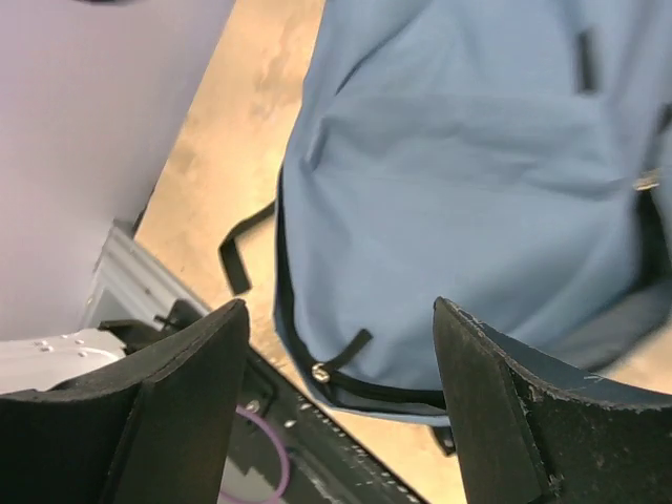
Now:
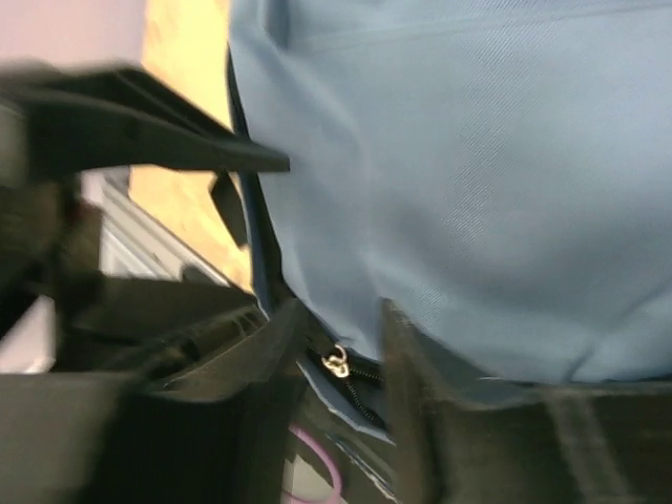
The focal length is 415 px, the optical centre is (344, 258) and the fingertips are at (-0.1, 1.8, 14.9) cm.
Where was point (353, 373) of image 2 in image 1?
[332, 381]
